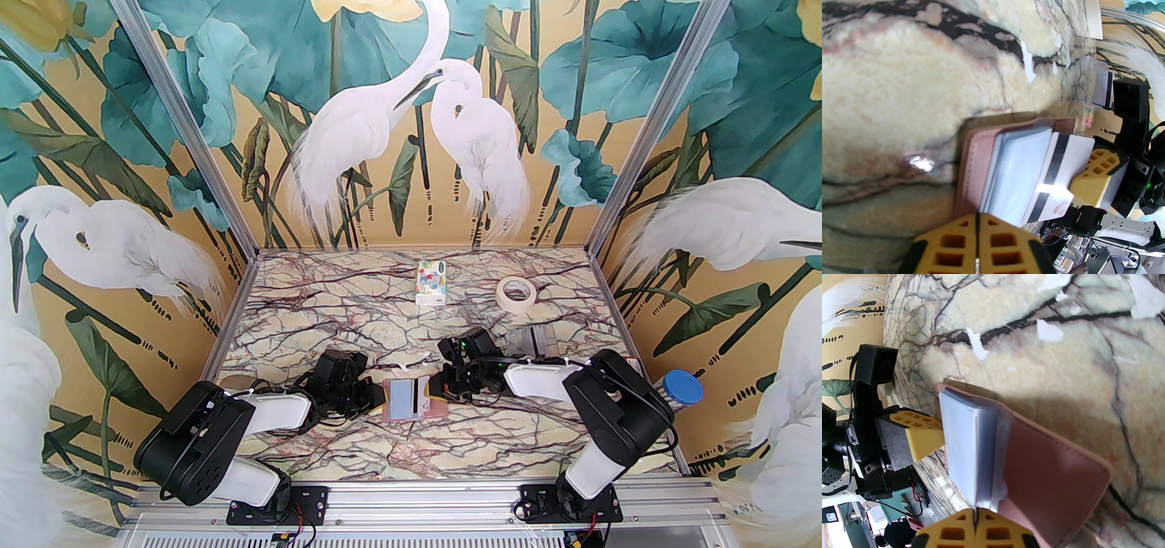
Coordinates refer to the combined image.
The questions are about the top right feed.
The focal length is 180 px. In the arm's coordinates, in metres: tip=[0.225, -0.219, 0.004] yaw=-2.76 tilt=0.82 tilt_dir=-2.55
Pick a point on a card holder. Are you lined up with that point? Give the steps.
Card holder: at (971, 165)
Where the gripper would land, going straight down: (967, 214)
Offset right in the image ≈ -0.003 m
Offset up in the image ≈ 0.036 m
Image right, in the arm's axes = (cos(yaw), sin(yaw)) = (cos(-2.76), sin(-2.76)) = (-0.928, -0.372)
Image up, in the arm's axes = (-sin(yaw), cos(yaw)) = (0.372, -0.928)
Move = offset right × image right + offset up × image up = -0.003 × (-0.928, -0.372) + 0.036 × (0.372, -0.928) = (0.016, -0.032) m
Target = tip + move = (0.225, -0.219) + (0.016, -0.032) = (0.241, -0.251) m
Length of the move = √(0.016² + (-0.032)²) = 0.036 m
Lined up (within 0.02 m)? 0.036 ≥ 0.02, so no
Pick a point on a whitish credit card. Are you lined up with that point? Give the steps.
Whitish credit card: at (1062, 165)
Where the gripper would land, going straight down: (967, 214)
Offset right in the image ≈ 0.082 m
Offset up in the image ≈ 0.006 m
Image right, in the arm's axes = (cos(yaw), sin(yaw)) = (cos(-2.76), sin(-2.76)) = (-0.928, -0.372)
Image up, in the arm's axes = (-sin(yaw), cos(yaw)) = (0.372, -0.928)
Move = offset right × image right + offset up × image up = 0.082 × (-0.928, -0.372) + 0.006 × (0.372, -0.928) = (-0.074, -0.036) m
Target = tip + move = (0.225, -0.219) + (-0.074, -0.036) = (0.151, -0.255) m
Length of the move = √((-0.074)² + (-0.036)²) = 0.082 m
Lined up (within 0.02 m)? 0.082 ≥ 0.02, so no
